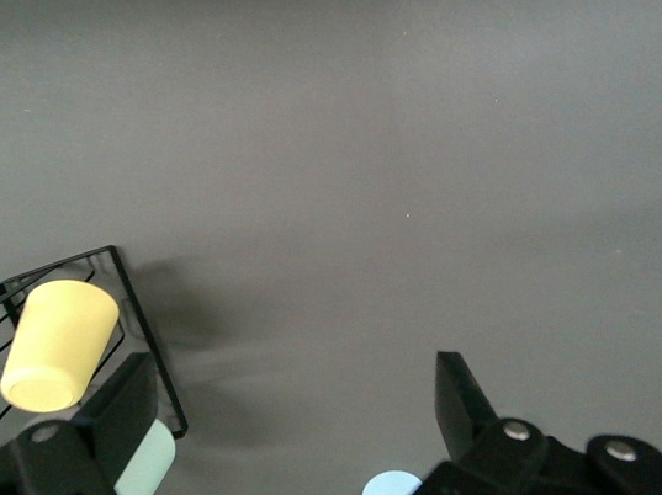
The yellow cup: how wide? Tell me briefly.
Looks like 0.067 m.
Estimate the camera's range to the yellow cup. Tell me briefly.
Somewhere near 0.388 m.
